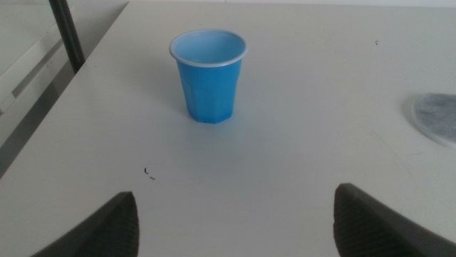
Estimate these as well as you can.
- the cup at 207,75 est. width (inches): 2.4
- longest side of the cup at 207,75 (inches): 3.7
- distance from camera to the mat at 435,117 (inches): 13.5
